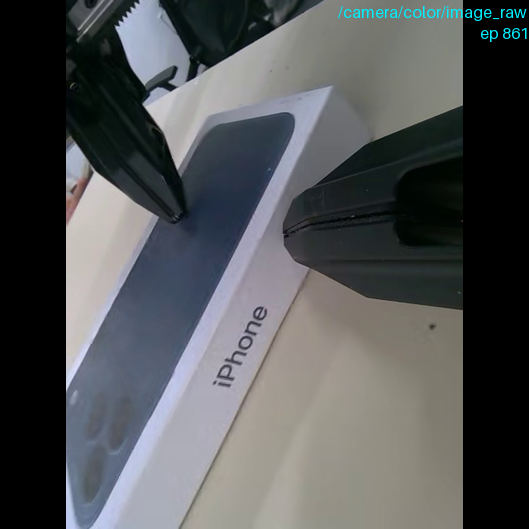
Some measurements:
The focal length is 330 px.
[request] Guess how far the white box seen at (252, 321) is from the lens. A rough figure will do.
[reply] It's about 10 cm away.
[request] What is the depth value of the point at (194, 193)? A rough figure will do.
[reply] It's roughly 15 cm from the lens.
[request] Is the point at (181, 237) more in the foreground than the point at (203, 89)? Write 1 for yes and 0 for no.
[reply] 1
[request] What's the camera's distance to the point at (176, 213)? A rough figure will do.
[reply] About 14 cm.
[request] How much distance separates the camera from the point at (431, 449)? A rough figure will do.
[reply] Its depth is about 7 cm.
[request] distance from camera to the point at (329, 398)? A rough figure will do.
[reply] It's 9 cm away.
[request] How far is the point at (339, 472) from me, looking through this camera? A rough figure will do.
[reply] Maybe 8 cm.
